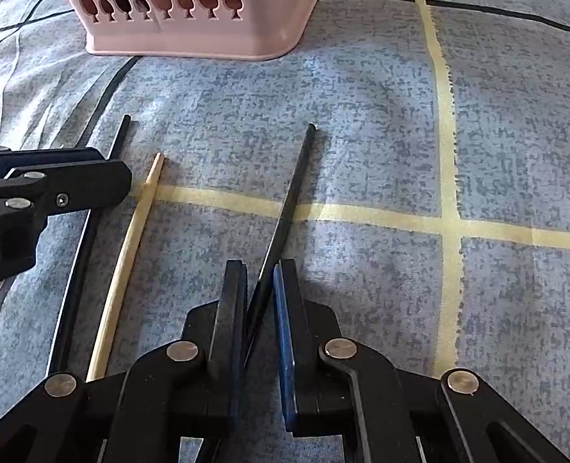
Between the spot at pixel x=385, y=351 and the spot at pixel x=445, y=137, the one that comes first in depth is the spot at pixel x=385, y=351.
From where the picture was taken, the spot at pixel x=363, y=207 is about 138 millimeters away.
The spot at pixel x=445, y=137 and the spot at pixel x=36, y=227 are 149 millimeters apart.
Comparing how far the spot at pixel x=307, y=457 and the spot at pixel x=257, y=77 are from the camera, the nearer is the spot at pixel x=307, y=457.
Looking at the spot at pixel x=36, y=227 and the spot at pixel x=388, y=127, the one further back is the spot at pixel x=388, y=127.
